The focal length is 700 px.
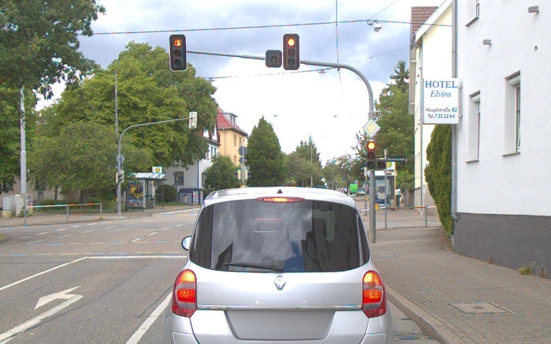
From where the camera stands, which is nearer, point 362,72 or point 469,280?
point 469,280

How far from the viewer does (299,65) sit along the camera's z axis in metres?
21.3

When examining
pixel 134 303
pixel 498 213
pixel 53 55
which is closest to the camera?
pixel 134 303

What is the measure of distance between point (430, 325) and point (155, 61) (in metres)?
62.8

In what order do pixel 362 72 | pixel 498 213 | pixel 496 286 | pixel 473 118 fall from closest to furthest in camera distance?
pixel 496 286 < pixel 498 213 < pixel 473 118 < pixel 362 72

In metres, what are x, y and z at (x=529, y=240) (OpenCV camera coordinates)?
(4.49, 1.16, 12.34)

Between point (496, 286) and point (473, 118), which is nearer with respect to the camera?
point (496, 286)

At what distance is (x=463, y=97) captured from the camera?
53.0 feet

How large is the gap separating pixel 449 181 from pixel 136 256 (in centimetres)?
786

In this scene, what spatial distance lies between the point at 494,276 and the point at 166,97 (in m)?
54.7

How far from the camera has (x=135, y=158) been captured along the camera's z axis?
50.8m

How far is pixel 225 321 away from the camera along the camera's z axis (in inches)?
184

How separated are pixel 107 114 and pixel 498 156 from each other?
167ft

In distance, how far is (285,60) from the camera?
2141cm

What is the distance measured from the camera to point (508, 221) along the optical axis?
43.5 ft

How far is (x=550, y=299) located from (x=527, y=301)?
1.12 ft

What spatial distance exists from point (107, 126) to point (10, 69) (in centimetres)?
3642

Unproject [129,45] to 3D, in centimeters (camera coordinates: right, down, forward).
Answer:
(-1503, -1241, 7299)

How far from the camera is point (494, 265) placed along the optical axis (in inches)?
530

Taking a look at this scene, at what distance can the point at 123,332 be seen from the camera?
7.71m

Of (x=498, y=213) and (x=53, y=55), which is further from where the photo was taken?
(x=53, y=55)

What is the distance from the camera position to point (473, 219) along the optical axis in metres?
15.4

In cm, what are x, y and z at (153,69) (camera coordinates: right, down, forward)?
(-1198, -955, 6906)
